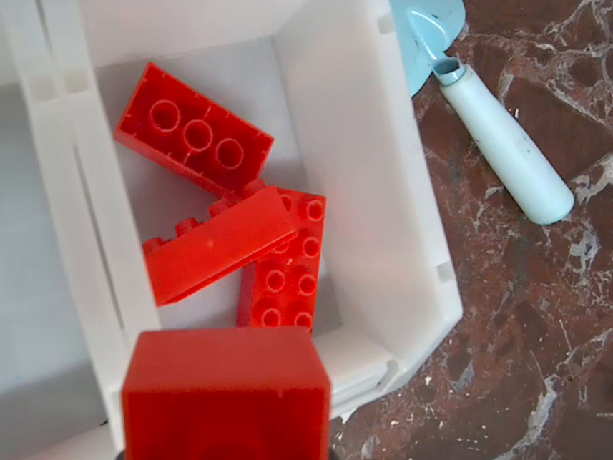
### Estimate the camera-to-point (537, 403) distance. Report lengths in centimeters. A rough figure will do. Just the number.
32

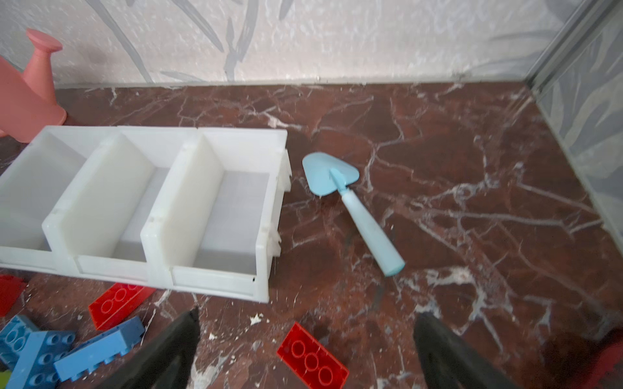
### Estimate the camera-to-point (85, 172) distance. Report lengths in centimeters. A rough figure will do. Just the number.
27

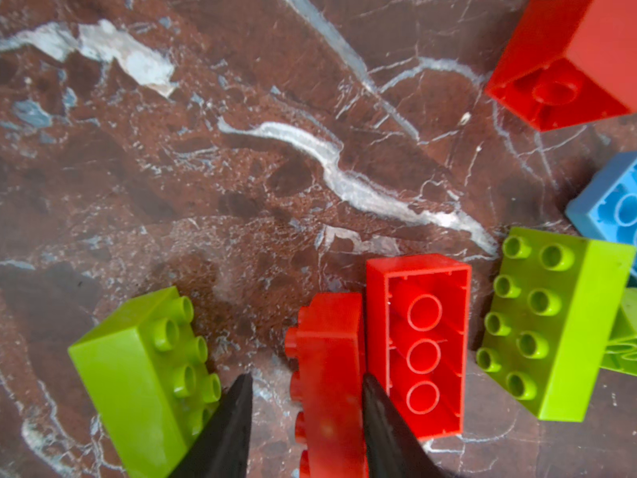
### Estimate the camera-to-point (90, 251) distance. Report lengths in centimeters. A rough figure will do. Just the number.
10

